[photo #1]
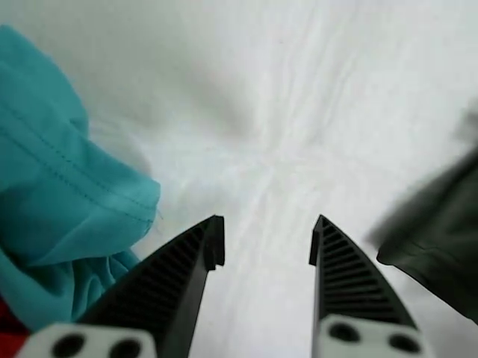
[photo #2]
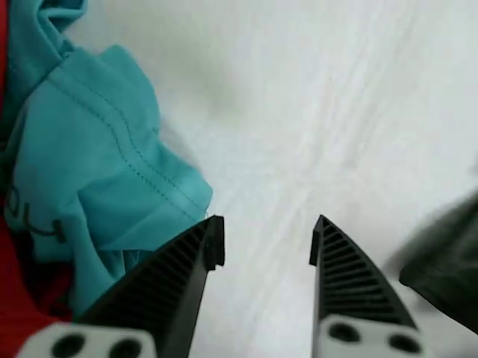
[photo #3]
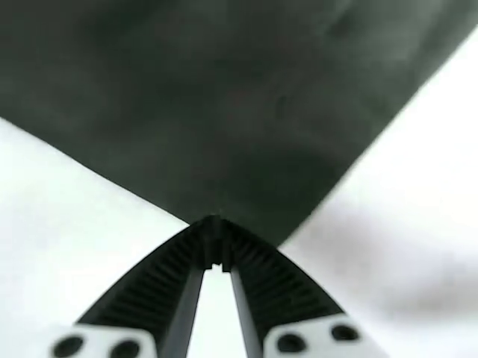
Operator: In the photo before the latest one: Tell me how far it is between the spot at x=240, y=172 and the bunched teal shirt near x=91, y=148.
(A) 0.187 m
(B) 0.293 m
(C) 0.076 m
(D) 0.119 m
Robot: C
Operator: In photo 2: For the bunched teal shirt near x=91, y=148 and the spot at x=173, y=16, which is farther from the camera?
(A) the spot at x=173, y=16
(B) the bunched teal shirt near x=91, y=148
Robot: A
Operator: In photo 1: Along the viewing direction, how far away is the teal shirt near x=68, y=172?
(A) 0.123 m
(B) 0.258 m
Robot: A
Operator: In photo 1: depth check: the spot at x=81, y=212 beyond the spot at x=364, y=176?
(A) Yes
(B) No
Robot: B
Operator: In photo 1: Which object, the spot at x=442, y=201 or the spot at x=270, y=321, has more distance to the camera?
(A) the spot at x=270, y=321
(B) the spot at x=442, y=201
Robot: A
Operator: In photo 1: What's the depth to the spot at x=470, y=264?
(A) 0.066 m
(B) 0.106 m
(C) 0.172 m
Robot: C
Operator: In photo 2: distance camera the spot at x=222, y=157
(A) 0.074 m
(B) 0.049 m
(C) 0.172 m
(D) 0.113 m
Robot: C
